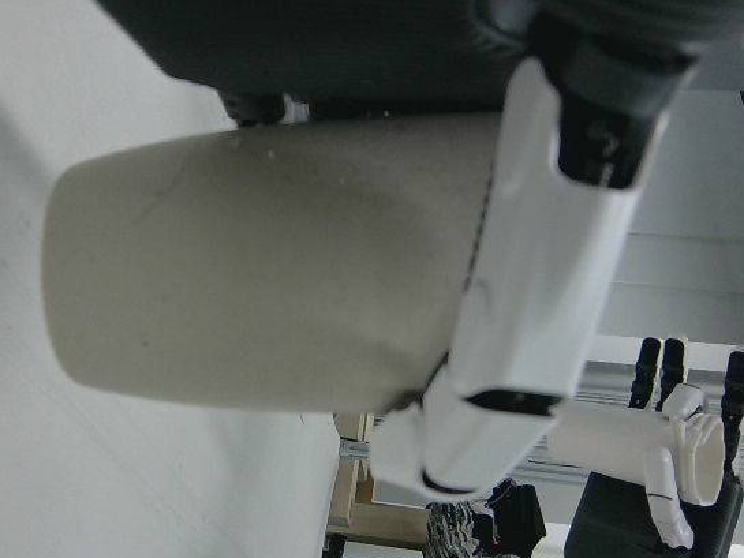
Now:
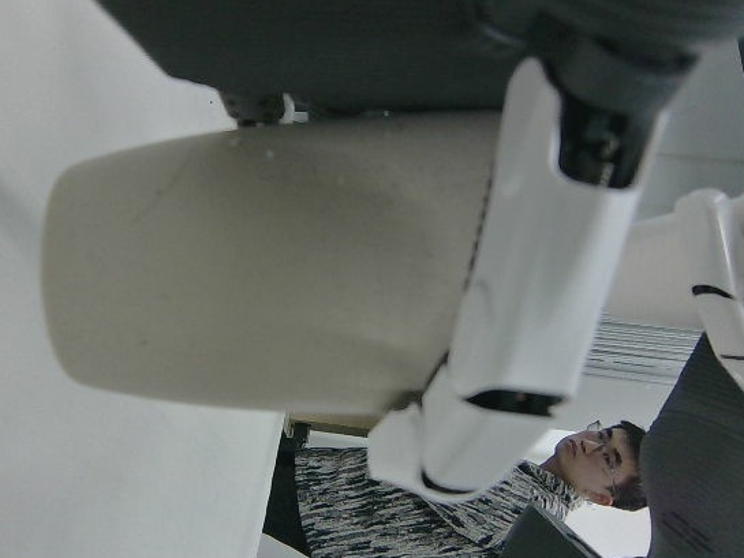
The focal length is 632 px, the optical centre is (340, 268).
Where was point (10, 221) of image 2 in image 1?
[117, 448]
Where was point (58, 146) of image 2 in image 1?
hidden
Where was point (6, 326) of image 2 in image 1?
[111, 542]
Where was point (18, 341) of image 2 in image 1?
[119, 552]
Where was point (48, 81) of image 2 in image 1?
hidden
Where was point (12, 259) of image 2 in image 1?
[118, 480]
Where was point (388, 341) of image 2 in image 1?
moved
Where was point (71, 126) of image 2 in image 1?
hidden
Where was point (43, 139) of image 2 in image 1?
hidden
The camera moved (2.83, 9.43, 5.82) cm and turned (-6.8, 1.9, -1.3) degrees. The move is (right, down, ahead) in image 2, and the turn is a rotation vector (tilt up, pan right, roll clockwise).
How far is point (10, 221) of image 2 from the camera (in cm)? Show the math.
Same point in image 1: (117, 448)
Lens distortion: small
Without the rotation = (117, 448) rotated by (6.8, -1.9, 1.3) degrees = (96, 366)
Parallax in y = 366 - 221 = 145 px
Pixels from centre = 366 - 268 = 98 px
Depth = (focal length * move down - pixels from centre * move ahead) / parallax = (632 * 9.43 - 98 * 5.82) / 145 = (5959.76 - 570.36) / 145 = 5389.4 / 145 = 37.2 cm
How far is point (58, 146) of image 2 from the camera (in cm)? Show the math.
Same point in image 1: hidden, so can't triangulate
Depth: about 41.0 cm
